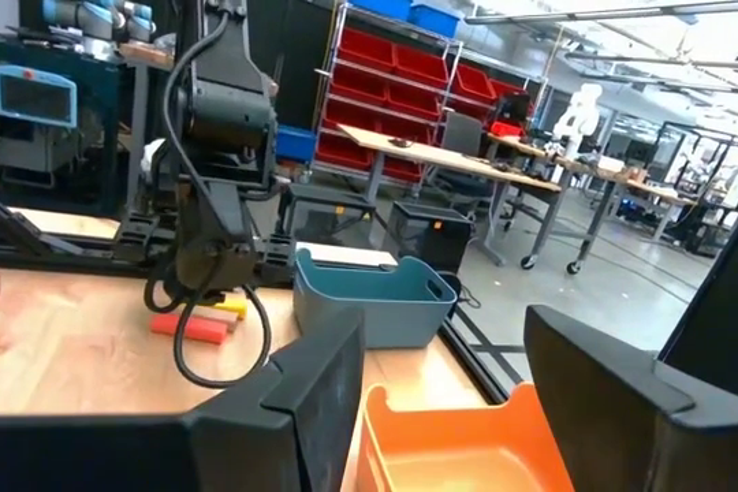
How far do the fingertips need to slide left or right to match up with the orange bin near (474, 450)?
a. right: 5.9 cm
b. left: 5.9 cm
a.
If the hand keeps moving straight where it points, how far until the fingertips are level with the orange bin near (474, 450)?
a. 23.7 cm
b. 10.8 cm
a.
Using the camera on my hand, how far up or down is the orange bin near (474, 450) from where I point?
a. up: 28.0 cm
b. down: 28.0 cm
b.
